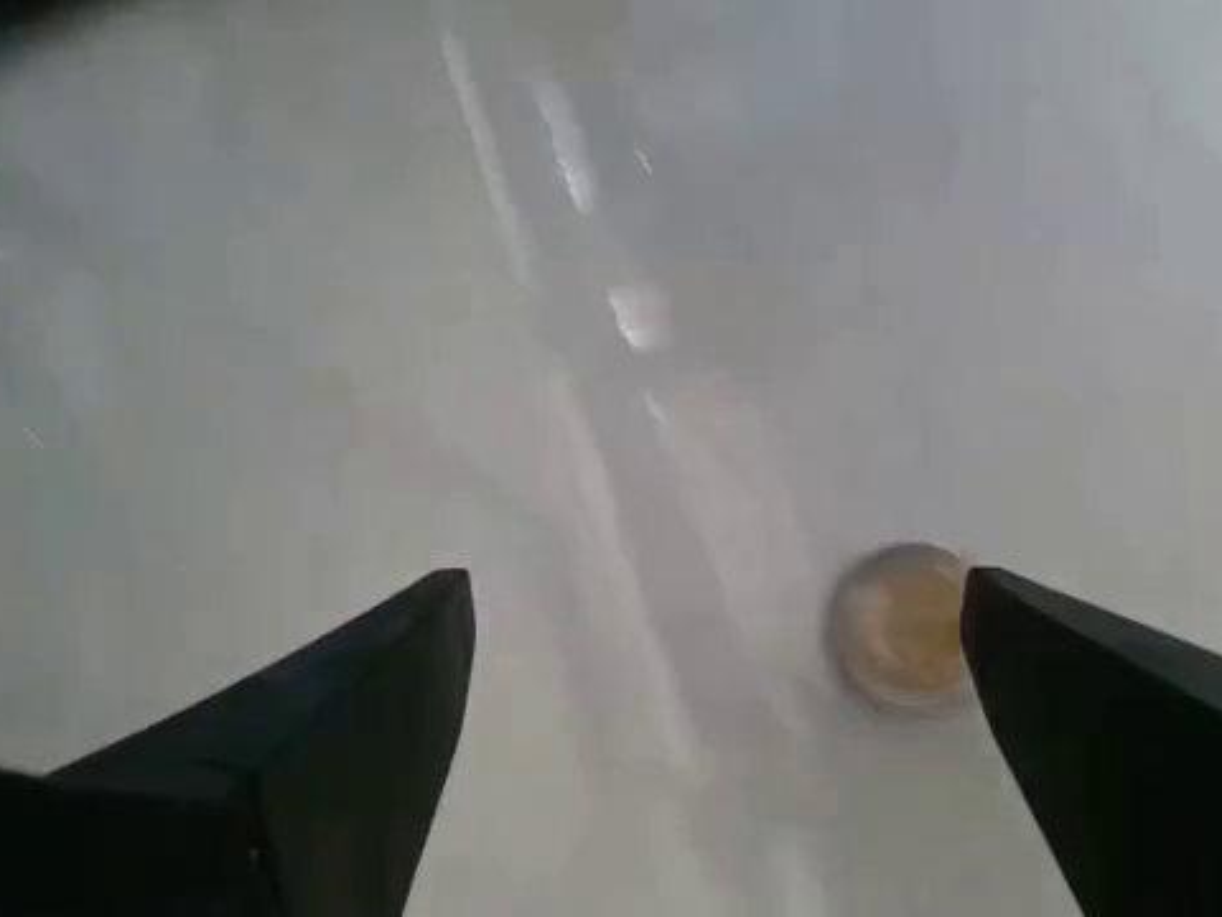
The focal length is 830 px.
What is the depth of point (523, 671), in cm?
26.3
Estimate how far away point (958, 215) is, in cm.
27.2
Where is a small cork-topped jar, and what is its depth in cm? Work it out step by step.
Location: (897, 597)
Opposite edges: (896, 546), (899, 706)
Size in pixels = sqrt((899 - 896)**2 + (706 - 546)**2) = 160 px
Physical size ~ 4.6 cm
Depth = focal length * physical size / size in pixels = 830 * 4.6 / 160 = 23.9 cm
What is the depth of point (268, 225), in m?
0.348
